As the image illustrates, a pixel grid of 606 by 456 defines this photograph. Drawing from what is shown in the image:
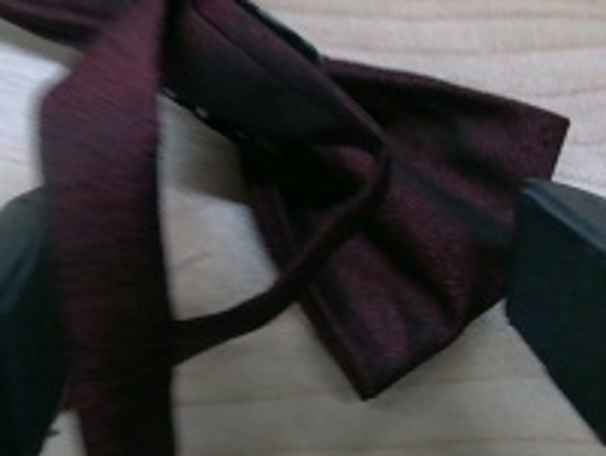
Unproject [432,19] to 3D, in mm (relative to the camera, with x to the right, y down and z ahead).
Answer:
(25, -41, 129)

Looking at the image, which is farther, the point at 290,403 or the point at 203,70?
the point at 290,403

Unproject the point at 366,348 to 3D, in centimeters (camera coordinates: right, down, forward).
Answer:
(1.0, 2.0, 11.2)

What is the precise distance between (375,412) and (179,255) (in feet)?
0.148

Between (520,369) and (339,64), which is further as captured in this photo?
(520,369)

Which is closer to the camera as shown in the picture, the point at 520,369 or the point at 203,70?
the point at 203,70

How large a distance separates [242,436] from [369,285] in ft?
0.133

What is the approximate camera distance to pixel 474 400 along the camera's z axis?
0.121 meters

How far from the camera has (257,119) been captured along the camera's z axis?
85 mm

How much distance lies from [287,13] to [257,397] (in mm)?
73

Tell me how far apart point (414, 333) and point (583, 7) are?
0.242 ft

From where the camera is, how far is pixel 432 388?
12.1 cm

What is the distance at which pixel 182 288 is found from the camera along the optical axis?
0.121m

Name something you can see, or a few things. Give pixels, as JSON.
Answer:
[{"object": "bow tie", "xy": [287, 113]}, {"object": "flat maroon strap", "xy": [107, 282]}]

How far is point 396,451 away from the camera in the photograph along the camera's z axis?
11.9cm

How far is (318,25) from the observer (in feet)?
0.419

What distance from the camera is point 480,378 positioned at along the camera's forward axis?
12.2 centimetres

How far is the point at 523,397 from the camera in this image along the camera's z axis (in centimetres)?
12.2
